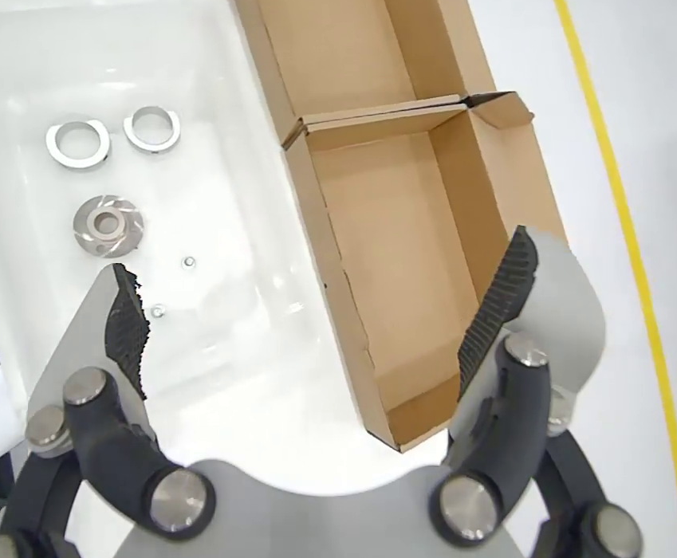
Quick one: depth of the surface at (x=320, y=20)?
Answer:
0.425 m
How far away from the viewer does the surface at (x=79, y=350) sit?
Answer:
0.089 m
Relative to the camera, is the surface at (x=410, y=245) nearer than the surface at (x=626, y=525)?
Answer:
nope
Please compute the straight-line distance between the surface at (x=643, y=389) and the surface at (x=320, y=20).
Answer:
2.220 m
